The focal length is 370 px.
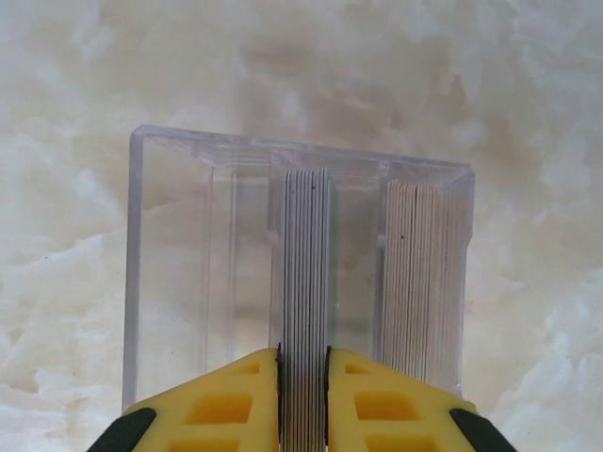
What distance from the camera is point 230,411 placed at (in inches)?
2.81

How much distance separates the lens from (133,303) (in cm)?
14.5

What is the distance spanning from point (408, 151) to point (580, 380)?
0.143 meters

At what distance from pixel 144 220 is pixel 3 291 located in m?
0.057

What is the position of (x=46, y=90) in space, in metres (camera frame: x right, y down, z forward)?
(-0.097, -0.053, 0.139)

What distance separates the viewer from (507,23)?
172mm

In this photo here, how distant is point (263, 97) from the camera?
15.3 centimetres

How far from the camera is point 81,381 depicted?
0.467ft

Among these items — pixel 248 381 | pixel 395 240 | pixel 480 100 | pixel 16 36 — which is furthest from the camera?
pixel 480 100

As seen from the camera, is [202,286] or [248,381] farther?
[202,286]

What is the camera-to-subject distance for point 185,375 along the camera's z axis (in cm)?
14.9

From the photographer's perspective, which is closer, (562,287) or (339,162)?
(339,162)

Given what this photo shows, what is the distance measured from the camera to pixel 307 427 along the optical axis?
8.8 centimetres

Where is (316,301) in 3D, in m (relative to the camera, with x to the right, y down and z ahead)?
(0.004, 0.018, 0.091)

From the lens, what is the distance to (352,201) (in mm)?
157

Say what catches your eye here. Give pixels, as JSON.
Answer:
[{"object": "clear plastic box", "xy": [180, 273]}]

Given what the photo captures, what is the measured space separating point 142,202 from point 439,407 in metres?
0.126

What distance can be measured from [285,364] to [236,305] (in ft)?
0.226
